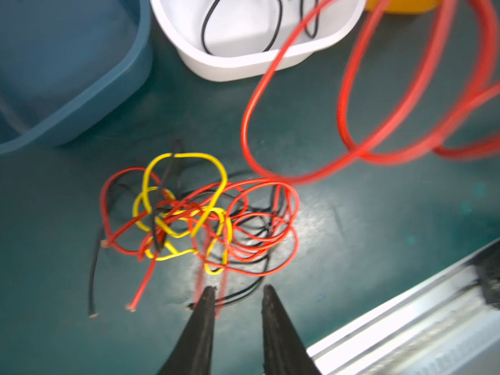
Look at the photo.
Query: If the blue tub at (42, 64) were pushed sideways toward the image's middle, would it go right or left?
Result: right
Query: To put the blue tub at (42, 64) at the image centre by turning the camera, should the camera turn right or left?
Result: left
